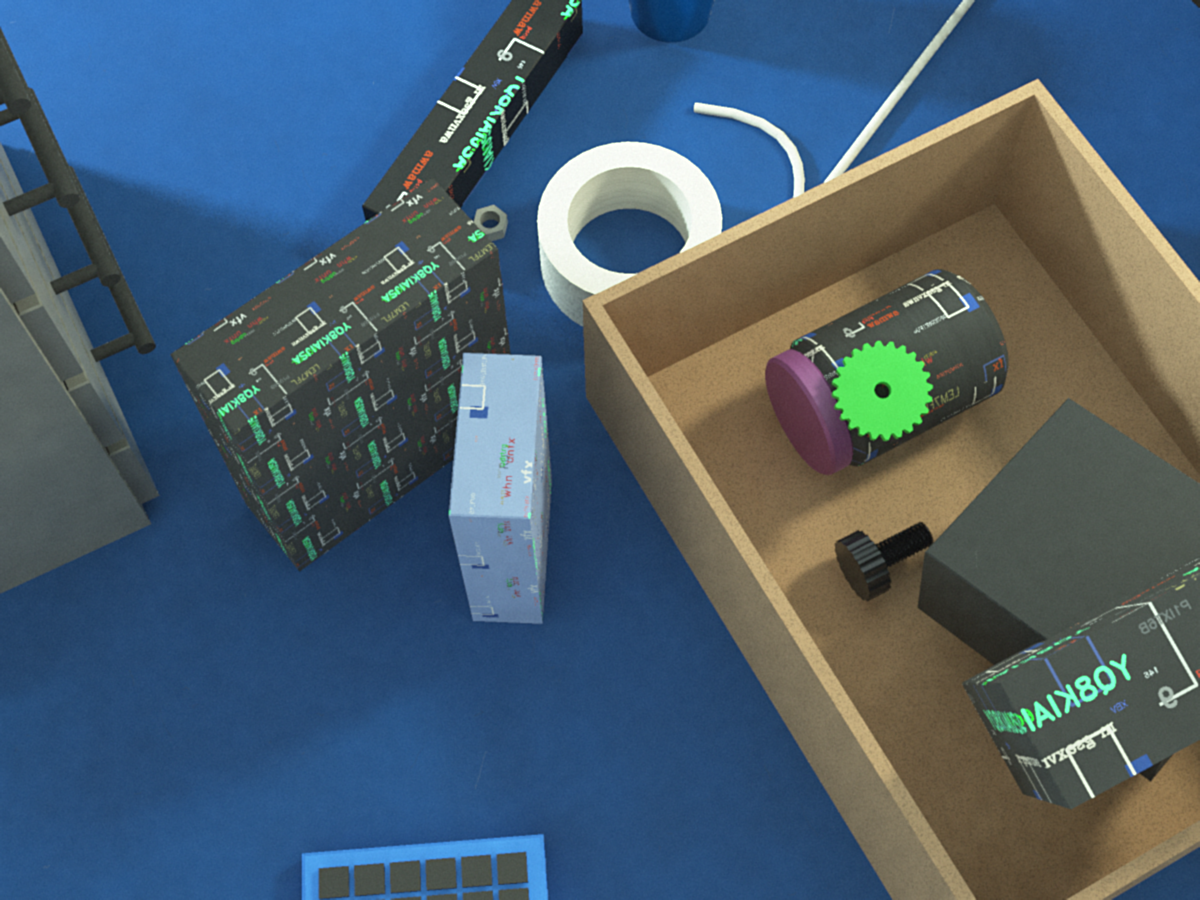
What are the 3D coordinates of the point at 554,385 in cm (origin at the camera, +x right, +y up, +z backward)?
(-2.8, 3.9, -107.1)

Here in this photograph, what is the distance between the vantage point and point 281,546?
101.7 centimetres

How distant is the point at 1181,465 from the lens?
1.04m

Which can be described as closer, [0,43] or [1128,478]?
[0,43]

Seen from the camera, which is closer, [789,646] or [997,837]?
[789,646]

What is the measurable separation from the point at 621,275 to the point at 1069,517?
0.989ft

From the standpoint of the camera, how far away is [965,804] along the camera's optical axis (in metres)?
0.96

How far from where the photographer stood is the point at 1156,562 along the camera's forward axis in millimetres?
894

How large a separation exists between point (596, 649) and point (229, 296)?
326 mm

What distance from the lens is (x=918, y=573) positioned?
1.02 metres

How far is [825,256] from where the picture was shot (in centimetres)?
105.3

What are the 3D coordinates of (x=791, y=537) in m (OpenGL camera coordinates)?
(0.112, -0.051, -1.025)

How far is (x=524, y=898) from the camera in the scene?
0.93 meters

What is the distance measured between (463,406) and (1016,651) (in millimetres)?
314

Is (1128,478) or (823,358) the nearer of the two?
(1128,478)

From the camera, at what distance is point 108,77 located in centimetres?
116.7

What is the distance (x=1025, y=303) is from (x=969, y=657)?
0.770ft
